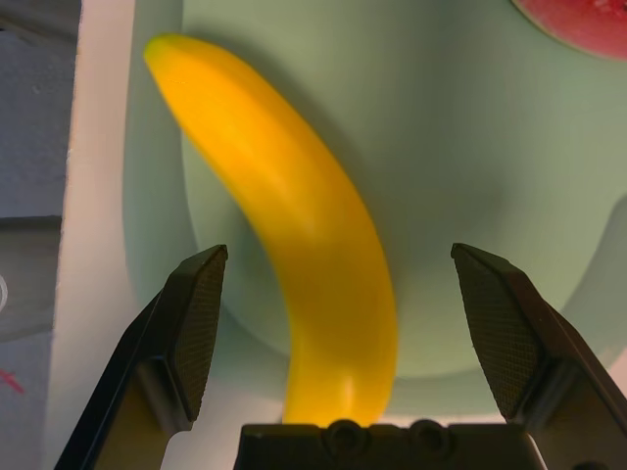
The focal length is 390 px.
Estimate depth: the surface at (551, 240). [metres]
It's 0.147 m away.
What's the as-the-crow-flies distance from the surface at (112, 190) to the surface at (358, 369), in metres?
That's roughly 0.111 m.
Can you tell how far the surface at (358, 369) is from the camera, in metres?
That's 0.126 m.
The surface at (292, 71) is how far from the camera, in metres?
The surface at (292, 71) sits about 0.138 m away.
